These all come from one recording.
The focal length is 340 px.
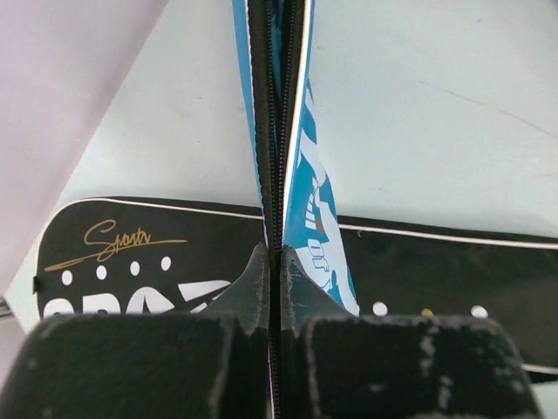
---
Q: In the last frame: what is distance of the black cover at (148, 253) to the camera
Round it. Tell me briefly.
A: Close to 0.42 metres.
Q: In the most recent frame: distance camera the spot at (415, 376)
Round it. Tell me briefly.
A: Looks like 0.03 metres.
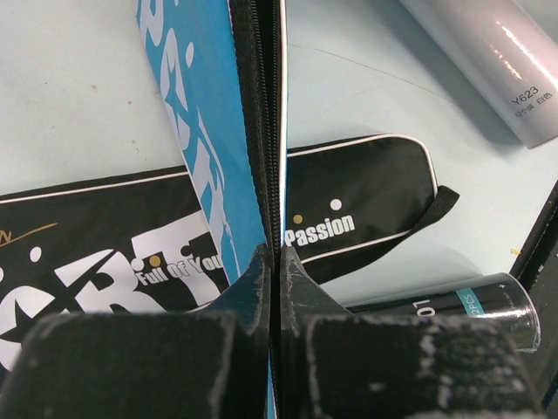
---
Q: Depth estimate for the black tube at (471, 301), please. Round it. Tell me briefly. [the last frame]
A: Roughly 0.29 metres.
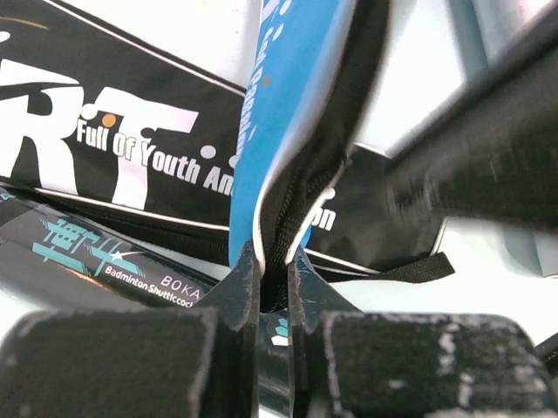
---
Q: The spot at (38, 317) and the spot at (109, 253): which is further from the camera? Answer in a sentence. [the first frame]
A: My answer is the spot at (38, 317).
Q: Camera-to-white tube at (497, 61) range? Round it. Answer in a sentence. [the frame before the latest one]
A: The white tube at (497, 61) sits about 0.30 metres away.
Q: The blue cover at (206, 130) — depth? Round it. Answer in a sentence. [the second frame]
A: The camera is 0.25 metres from the blue cover at (206, 130).
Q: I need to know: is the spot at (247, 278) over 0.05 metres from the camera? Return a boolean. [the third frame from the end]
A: True
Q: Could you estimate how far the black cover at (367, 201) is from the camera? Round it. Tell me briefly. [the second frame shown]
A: 0.33 metres from the camera.
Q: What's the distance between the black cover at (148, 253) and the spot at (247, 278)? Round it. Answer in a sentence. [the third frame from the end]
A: It comes to 0.35 metres.
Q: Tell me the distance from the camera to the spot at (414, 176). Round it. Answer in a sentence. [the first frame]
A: I'd estimate 0.33 metres.
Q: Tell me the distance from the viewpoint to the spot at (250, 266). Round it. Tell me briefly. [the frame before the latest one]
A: Roughly 0.12 metres from the viewpoint.
